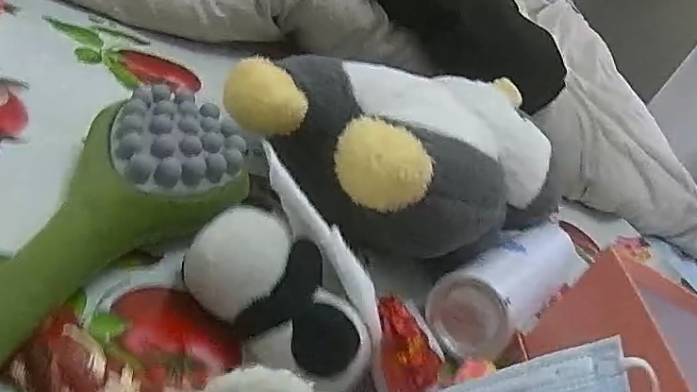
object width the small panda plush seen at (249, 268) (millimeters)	54
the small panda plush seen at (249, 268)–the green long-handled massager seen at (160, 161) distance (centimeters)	8
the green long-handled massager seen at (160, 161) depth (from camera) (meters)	0.36
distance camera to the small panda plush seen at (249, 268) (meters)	0.34
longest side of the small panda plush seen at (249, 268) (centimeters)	11
